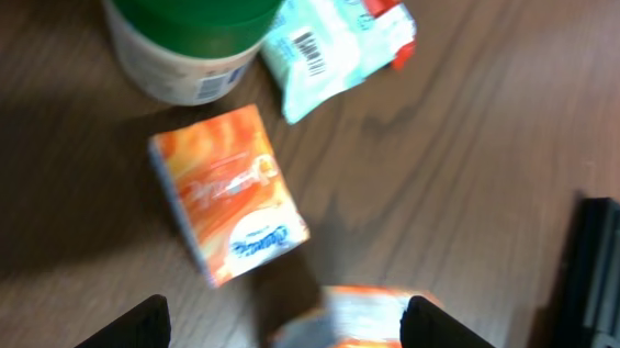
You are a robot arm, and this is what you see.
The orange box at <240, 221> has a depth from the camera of 6.4 inches.
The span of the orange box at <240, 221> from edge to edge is 2.0 inches.
